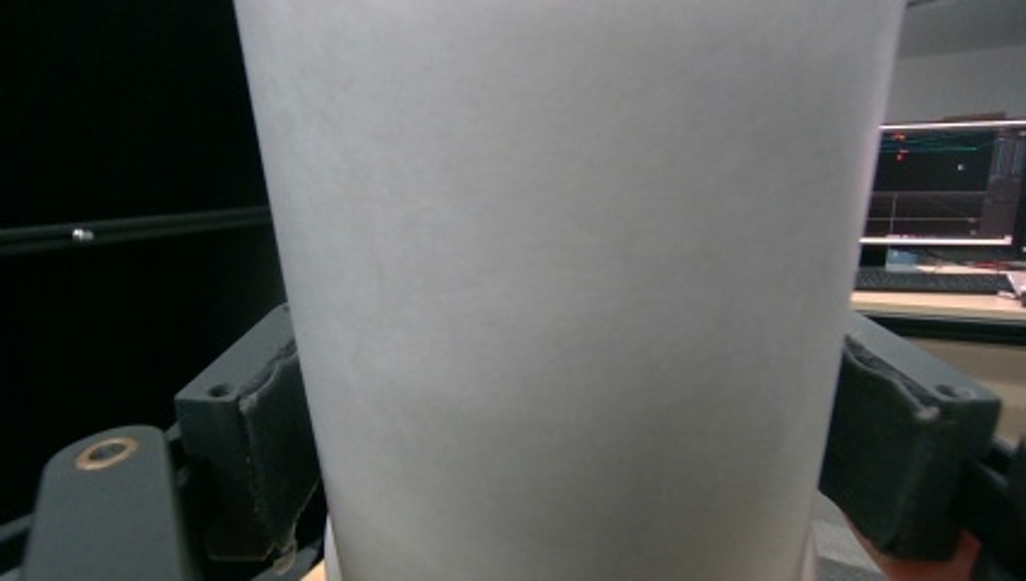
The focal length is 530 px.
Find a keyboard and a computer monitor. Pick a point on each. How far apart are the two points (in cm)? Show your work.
Keyboard: at (874, 279), depth ≈ 142.3 cm
Computer monitor: at (944, 199), depth ≈ 148.3 cm
Difference in the image plane ≈ 33.3 cm
Depth difference = 148.3 - 142.3 = 6.0 cm
Total distance = √(difference in the image plane² + depth difference²) = √(33.3² + 6.0²) = 33.8 cm
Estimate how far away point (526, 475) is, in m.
0.053
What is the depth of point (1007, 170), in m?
1.430
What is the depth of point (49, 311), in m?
0.871
